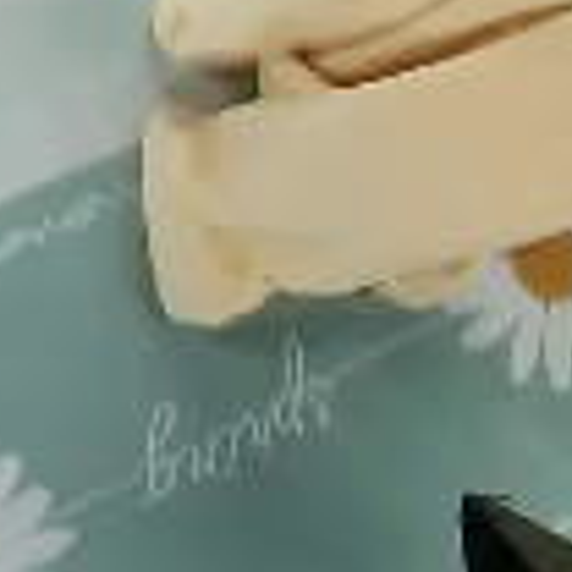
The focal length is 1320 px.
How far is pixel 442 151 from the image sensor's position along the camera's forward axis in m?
0.502

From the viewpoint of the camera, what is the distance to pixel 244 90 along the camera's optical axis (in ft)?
1.968

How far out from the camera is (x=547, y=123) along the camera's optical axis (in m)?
0.492

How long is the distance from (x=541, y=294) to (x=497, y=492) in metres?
0.095

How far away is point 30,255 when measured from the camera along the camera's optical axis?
1.834 ft

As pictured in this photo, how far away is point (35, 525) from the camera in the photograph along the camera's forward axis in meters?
0.539

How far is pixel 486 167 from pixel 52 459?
0.213 meters

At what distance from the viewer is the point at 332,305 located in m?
0.592

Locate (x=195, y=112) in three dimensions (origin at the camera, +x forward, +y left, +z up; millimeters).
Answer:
(591, 41, 77)

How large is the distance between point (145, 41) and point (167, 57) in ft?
0.040

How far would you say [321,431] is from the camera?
58.0cm

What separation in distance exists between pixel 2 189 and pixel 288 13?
142 mm

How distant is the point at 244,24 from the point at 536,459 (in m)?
0.236

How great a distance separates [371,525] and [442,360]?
8.2 cm

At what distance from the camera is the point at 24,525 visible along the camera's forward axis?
53.8cm

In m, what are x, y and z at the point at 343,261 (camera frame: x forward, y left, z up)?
(0.533, -0.023, 0.010)

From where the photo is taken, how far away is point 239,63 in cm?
58.4

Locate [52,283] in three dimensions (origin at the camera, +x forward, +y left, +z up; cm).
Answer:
(55.9, 9.9, 0.1)
